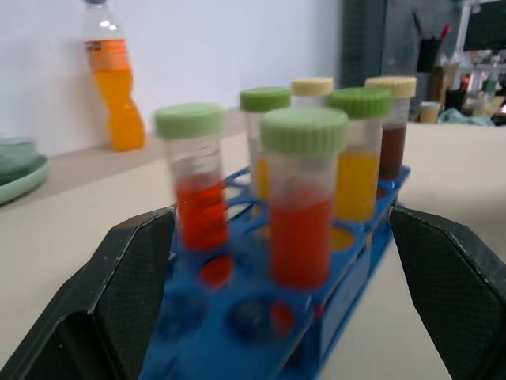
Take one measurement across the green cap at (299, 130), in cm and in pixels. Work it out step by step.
Physical size ≈ 3.4 cm
Endpoints: (261, 130), (346, 130)
Apparent size = 346 − 261 = 85 px
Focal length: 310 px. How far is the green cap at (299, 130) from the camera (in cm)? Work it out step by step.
Distance = focal length × physical size / apparent size = 310 × 3.4 / 85 = 12.4 cm
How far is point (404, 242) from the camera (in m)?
0.091
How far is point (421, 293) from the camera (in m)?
0.082
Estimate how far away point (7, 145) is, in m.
0.388
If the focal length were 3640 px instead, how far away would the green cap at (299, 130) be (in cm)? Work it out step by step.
Distance = focal length × physical size / apparent size = 3640 × 3.4 / 85 = 145.6 cm
